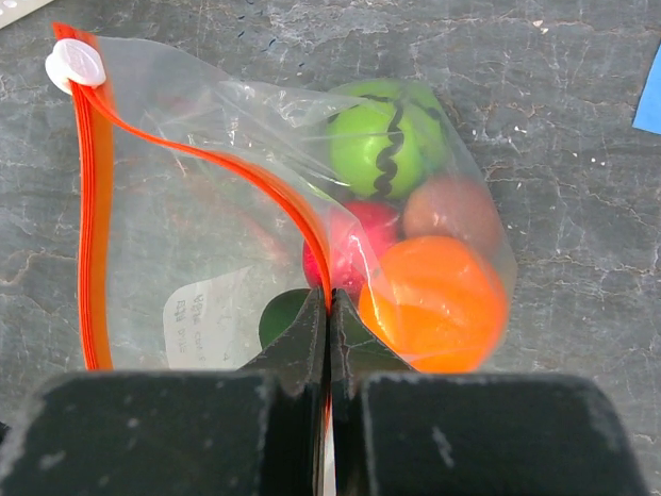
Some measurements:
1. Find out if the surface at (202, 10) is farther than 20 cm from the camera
yes
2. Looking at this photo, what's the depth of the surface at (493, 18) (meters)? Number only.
0.311
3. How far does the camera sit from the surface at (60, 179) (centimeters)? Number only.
37.6
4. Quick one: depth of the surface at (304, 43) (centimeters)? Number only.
33.4
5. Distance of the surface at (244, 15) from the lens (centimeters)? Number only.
34.1
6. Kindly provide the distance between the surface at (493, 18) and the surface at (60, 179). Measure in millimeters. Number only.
391
